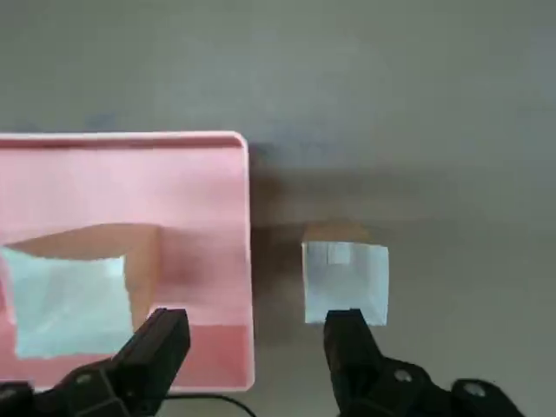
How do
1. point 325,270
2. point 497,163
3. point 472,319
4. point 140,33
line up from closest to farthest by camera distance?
point 325,270, point 140,33, point 497,163, point 472,319

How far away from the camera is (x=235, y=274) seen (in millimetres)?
394

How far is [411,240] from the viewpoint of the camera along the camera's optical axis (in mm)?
385

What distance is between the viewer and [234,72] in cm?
34.7

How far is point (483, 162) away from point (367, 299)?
0.211 meters

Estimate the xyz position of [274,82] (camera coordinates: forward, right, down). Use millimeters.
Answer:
(349, -7, -135)

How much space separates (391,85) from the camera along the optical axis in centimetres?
34.9

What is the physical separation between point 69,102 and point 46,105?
2.6cm

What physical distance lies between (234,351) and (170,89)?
288mm

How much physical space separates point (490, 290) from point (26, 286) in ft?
1.528

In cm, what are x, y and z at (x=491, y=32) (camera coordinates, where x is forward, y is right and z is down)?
(33.8, 21.3, -18.2)

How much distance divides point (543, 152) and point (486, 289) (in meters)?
0.166

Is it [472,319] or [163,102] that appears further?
[472,319]

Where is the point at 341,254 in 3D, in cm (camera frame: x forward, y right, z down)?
(27.9, 5.1, 3.6)

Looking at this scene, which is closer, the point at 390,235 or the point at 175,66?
the point at 175,66

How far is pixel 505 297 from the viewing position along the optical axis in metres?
0.399

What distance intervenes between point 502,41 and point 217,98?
0.298 metres

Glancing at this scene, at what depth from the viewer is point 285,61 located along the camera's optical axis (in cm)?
34.5

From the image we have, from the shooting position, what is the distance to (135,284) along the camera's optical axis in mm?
276

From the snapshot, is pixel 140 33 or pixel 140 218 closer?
pixel 140 33

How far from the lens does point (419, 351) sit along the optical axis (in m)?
0.415

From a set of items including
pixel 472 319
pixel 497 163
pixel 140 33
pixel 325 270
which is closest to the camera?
pixel 325 270

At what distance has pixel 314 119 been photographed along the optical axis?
1.172ft
